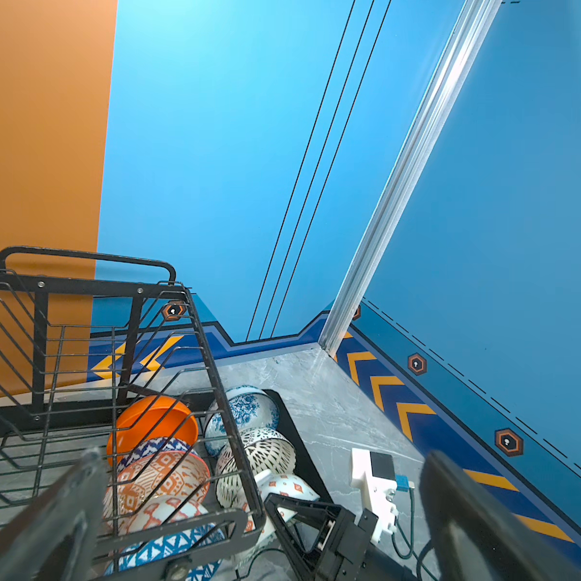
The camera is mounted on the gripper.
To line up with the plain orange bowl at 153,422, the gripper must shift left.
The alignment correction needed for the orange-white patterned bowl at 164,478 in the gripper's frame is 10.0 centimetres to the left and 22.5 centimetres down.
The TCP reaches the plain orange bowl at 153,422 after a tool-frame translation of 13.6 centimetres to the left, 23.9 centimetres down and 23.3 centimetres forward.
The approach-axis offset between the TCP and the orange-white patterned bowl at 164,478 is 15.4 centimetres.
